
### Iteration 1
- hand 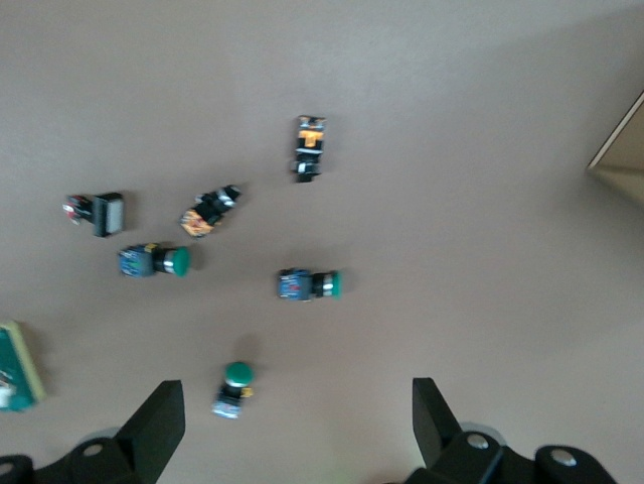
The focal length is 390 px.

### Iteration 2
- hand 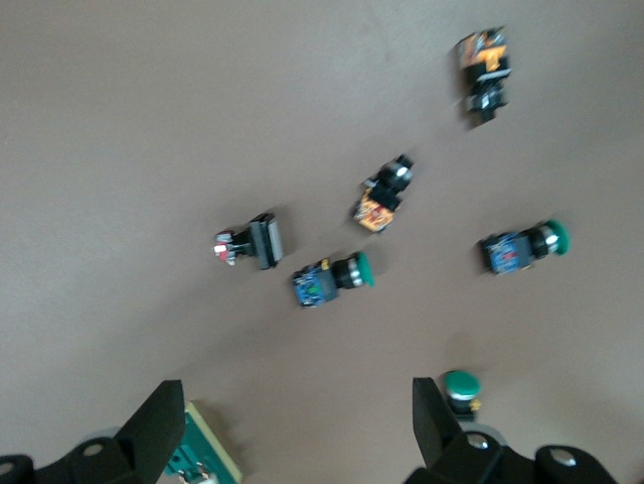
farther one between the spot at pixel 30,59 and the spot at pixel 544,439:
the spot at pixel 544,439

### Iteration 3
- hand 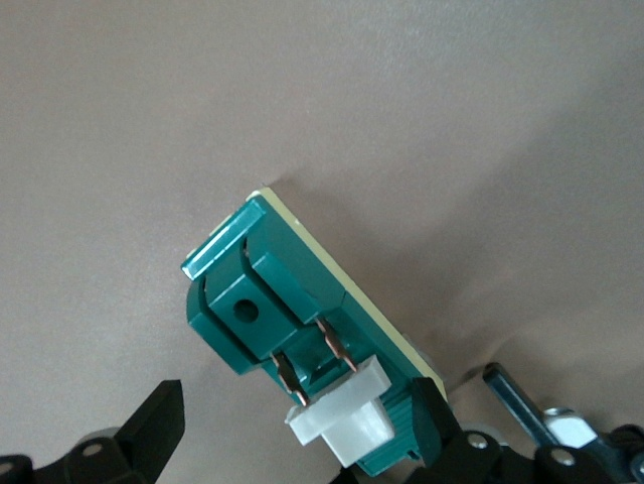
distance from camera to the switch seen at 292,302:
12.7 cm
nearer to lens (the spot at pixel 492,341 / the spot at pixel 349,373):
the spot at pixel 349,373

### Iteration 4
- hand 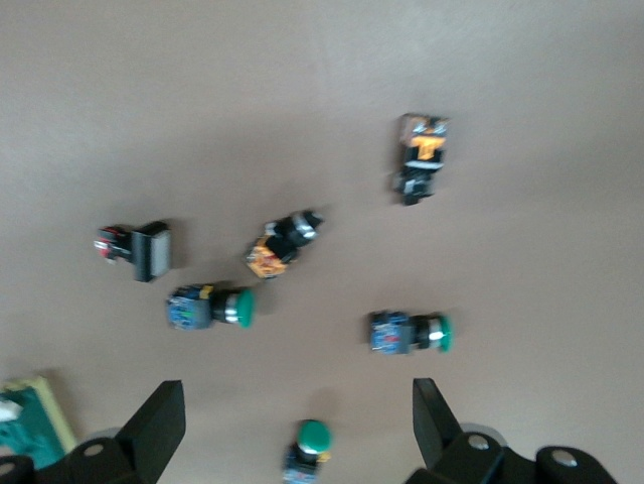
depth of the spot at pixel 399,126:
34.0 cm
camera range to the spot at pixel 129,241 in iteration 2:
39.6 cm
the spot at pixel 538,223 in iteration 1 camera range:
51.6 cm
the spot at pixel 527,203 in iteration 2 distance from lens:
40.6 cm
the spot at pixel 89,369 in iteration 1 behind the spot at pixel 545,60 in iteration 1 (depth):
9.7 cm
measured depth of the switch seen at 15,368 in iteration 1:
51.5 cm
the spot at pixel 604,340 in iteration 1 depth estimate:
57.7 cm
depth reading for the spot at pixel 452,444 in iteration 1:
10.6 cm
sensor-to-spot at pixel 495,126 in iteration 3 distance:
14.9 cm
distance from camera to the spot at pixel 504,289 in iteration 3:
16.4 cm
